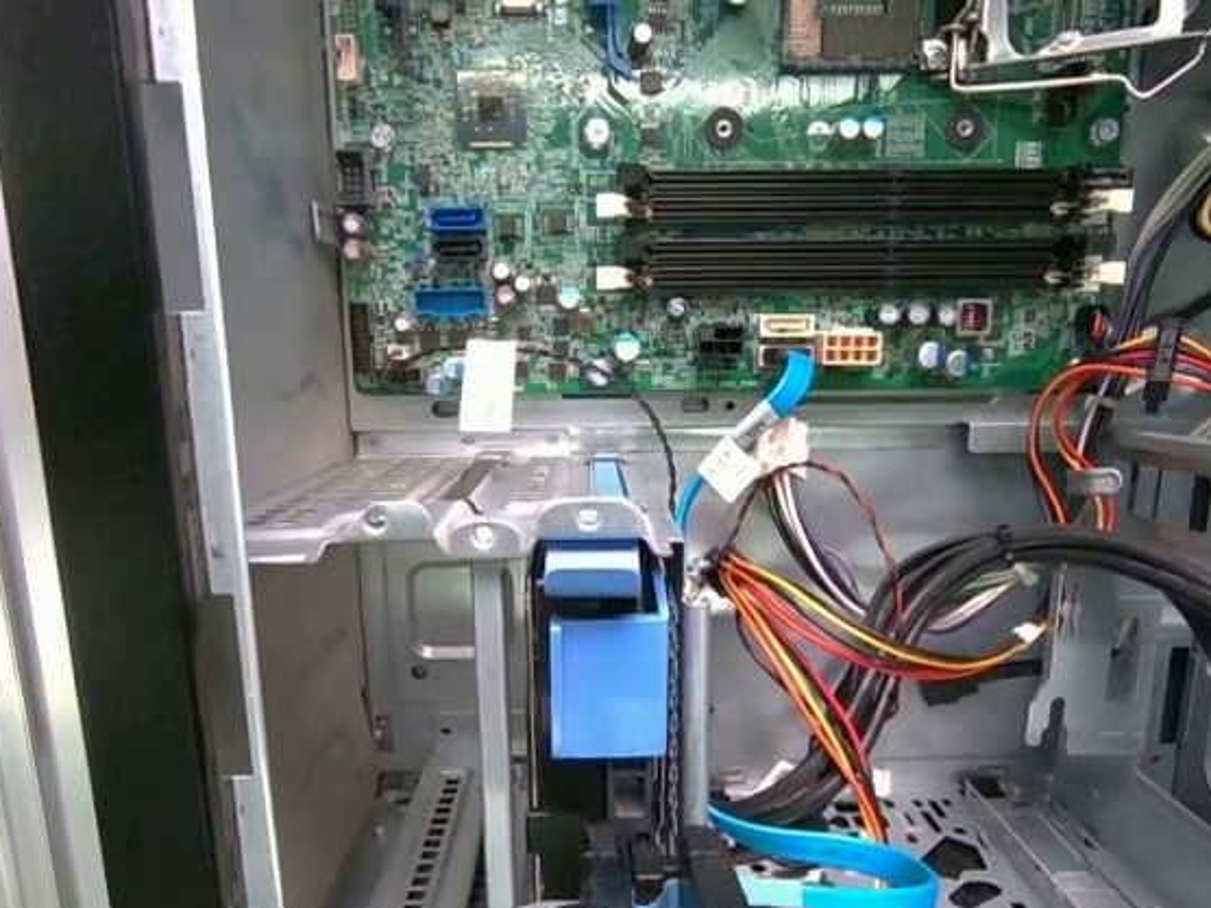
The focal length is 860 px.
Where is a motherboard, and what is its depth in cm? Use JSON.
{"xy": [691, 194], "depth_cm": 26.3}
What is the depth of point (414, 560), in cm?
30.7
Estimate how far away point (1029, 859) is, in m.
0.27
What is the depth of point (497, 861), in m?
0.16
